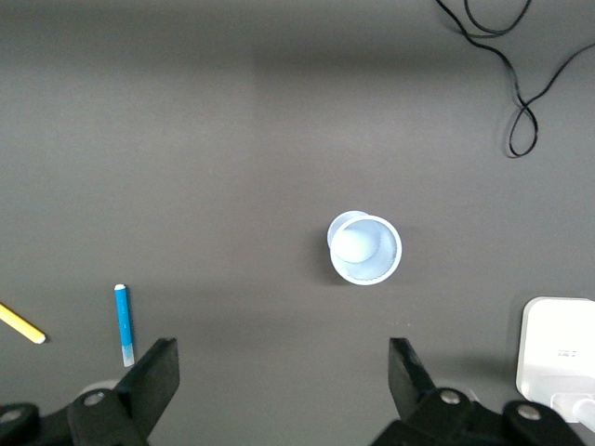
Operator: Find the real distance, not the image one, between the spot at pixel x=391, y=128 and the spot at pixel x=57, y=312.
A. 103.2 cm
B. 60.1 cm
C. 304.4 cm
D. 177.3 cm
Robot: B
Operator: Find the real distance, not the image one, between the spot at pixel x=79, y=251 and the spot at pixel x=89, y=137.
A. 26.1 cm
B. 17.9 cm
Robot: B
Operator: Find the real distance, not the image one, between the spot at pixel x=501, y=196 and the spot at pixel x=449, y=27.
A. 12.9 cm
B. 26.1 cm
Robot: B
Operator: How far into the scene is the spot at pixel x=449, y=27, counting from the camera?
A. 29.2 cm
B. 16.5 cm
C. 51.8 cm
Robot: C
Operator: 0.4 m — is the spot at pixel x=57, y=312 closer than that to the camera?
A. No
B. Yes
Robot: A
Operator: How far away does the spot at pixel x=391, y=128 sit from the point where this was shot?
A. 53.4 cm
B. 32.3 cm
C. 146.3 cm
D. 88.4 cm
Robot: A
